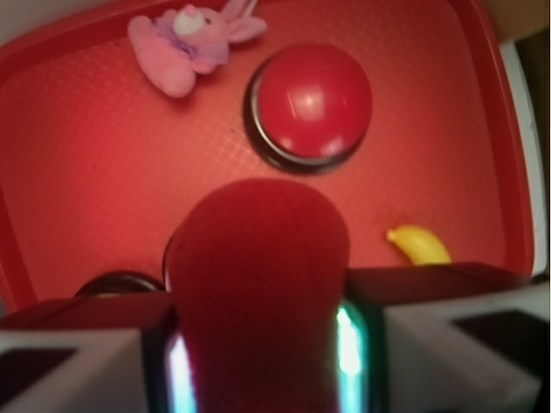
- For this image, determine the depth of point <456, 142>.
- Around 20.6 cm
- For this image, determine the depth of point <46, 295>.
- Around 20.1 cm
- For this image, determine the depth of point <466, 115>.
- Around 20.5 cm
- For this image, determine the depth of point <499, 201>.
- Around 21.2 cm
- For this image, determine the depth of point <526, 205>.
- Around 20.2 cm
